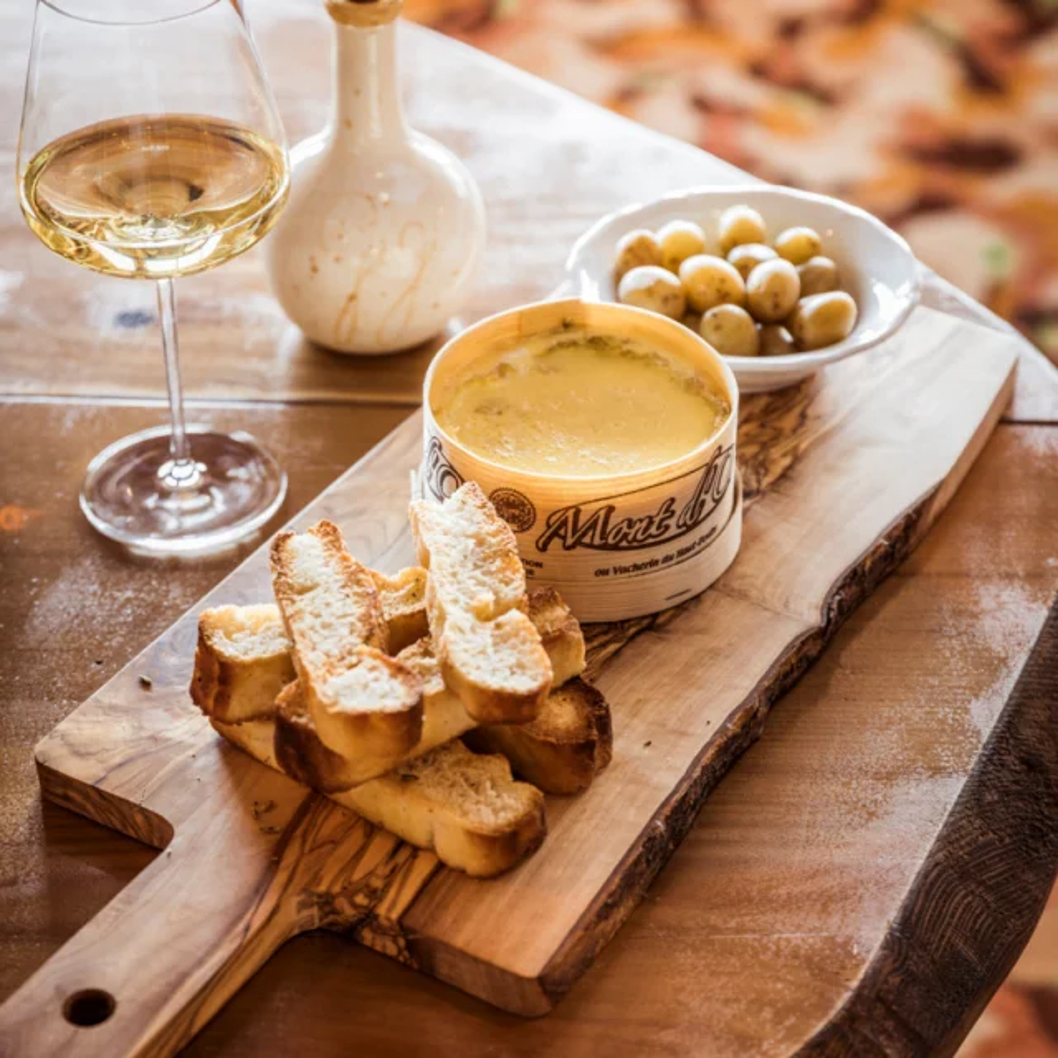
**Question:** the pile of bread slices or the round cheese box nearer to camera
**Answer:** the pile of bread slices

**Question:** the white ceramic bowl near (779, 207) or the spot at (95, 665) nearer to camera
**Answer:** the spot at (95, 665)

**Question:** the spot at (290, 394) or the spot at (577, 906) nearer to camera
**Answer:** the spot at (577, 906)

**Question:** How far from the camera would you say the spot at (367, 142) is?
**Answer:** 96.0 cm

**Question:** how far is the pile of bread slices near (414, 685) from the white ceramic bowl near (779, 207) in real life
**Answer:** 38.5 cm

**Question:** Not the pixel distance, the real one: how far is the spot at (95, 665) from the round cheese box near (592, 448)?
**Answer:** 19.9 cm

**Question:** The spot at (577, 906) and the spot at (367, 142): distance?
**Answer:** 37.9 cm

